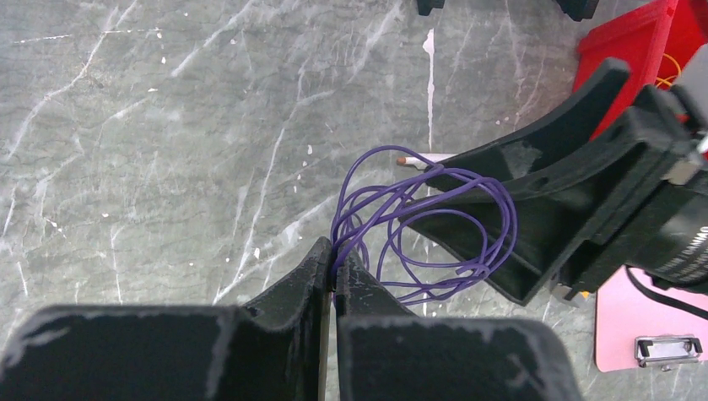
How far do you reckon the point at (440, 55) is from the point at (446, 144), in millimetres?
75mm
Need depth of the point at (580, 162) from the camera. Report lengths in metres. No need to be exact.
0.14m
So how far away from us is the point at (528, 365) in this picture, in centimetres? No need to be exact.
3cm
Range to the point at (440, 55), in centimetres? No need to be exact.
30cm
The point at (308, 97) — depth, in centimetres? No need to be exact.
27cm
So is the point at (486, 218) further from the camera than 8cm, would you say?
Yes
